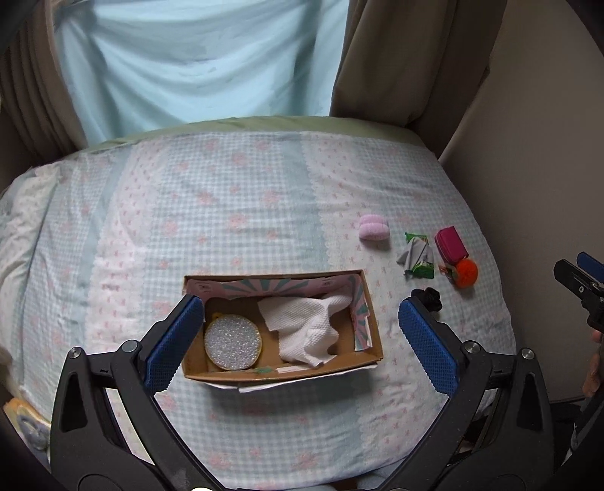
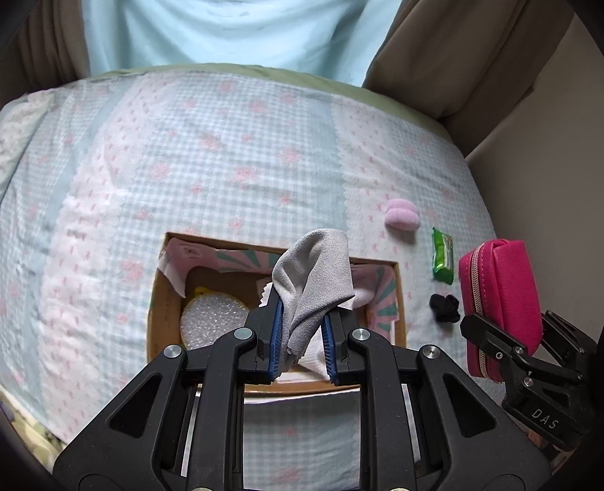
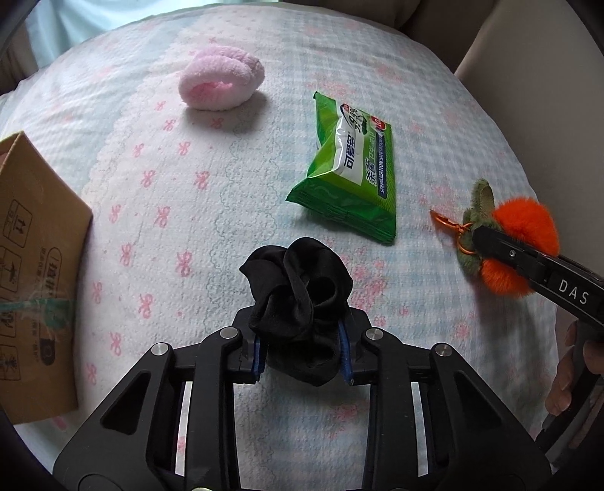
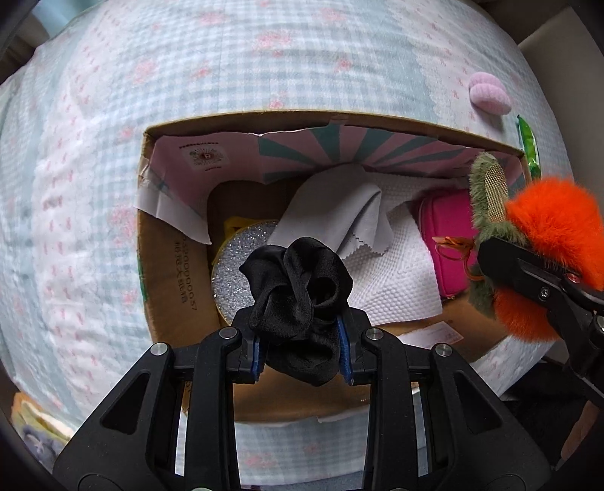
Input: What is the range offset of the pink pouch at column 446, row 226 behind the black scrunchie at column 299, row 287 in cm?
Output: 10.0
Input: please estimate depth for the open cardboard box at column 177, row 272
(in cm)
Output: 13.2
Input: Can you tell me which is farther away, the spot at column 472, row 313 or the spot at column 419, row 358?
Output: spot at column 472, row 313
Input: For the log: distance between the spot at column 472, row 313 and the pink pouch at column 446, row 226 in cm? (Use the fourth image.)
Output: 9.1
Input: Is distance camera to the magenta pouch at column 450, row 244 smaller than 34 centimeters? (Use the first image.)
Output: No
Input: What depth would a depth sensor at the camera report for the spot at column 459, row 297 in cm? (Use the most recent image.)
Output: 20.4
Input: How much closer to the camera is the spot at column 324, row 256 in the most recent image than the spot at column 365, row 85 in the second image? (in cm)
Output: 61.4
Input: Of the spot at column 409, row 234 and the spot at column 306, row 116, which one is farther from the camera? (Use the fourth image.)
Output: spot at column 409, row 234
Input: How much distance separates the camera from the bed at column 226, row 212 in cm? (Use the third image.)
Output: 14.5
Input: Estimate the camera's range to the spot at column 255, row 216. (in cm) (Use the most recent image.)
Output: 19.6
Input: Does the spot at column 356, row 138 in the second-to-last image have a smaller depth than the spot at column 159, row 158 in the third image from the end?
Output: Yes
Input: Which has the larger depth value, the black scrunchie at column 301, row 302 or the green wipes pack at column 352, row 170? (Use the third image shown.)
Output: green wipes pack
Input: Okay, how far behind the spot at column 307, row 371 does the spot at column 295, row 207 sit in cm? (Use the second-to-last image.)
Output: 7.0
